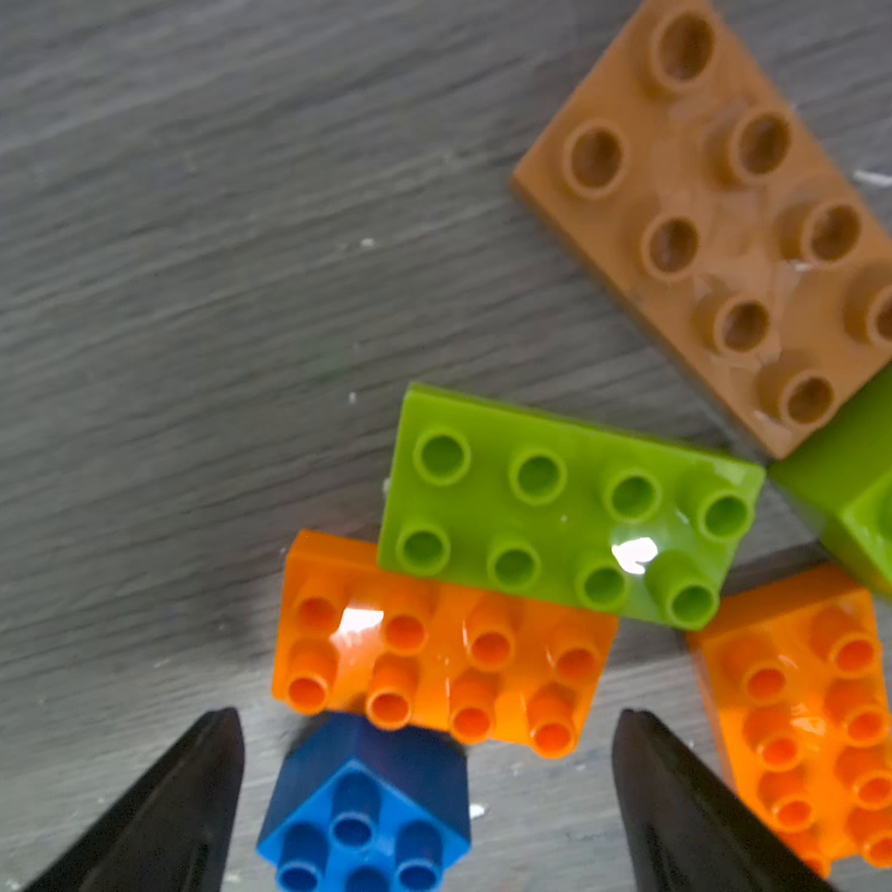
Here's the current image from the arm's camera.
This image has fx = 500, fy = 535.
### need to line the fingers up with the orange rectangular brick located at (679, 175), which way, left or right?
Right.

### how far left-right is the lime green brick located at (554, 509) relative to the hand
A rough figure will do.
Right by 2 cm.

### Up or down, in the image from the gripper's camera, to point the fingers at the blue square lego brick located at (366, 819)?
Down.

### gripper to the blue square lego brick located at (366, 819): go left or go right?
Left.

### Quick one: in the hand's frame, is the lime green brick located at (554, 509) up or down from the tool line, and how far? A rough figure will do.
Up by 4 cm.

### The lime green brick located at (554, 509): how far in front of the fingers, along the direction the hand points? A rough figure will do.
1 cm.

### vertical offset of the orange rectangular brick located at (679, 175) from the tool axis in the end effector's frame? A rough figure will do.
Up by 9 cm.

